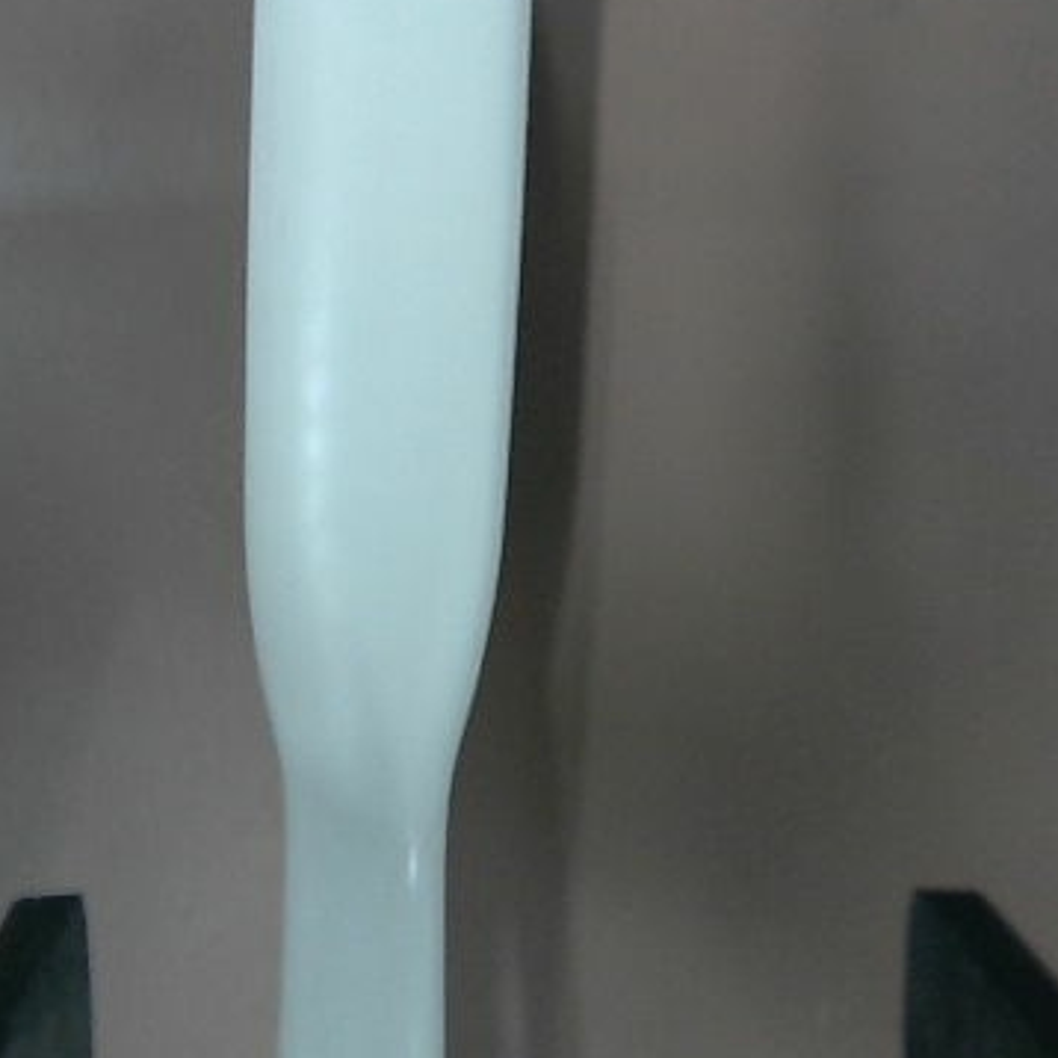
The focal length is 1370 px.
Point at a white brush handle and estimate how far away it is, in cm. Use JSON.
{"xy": [379, 314], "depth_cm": 18.1}
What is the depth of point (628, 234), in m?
0.24
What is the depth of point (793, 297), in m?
0.24
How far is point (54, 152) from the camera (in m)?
0.23
